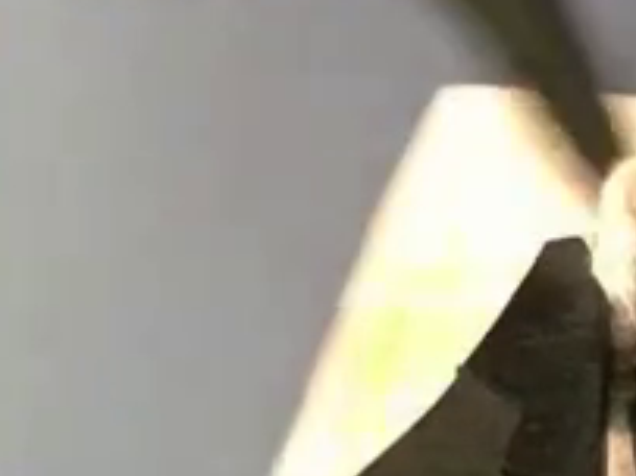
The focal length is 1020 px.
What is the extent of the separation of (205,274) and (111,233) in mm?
49

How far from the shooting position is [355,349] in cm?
26.8

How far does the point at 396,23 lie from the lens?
307 millimetres

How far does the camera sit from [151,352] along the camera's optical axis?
31.5 cm

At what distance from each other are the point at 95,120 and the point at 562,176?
0.634 feet

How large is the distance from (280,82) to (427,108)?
61mm

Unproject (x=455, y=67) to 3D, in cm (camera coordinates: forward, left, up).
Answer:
(28.5, -3.9, 4.9)

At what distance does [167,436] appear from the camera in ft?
0.977

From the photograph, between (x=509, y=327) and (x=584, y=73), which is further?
(x=584, y=73)

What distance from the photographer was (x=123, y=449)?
12.05 inches

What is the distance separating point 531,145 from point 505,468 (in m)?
0.203

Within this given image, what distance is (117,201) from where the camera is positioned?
35.4 centimetres

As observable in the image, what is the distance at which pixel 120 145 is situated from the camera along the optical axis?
1.197ft

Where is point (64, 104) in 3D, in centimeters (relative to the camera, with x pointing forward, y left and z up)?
(39.6, 9.1, 5.0)

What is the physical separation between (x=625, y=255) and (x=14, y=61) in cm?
37.3

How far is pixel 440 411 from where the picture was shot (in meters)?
0.070

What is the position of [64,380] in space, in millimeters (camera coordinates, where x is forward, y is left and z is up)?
(334, 74, -42)

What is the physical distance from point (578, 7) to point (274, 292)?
0.380ft

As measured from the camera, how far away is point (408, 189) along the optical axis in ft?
0.912
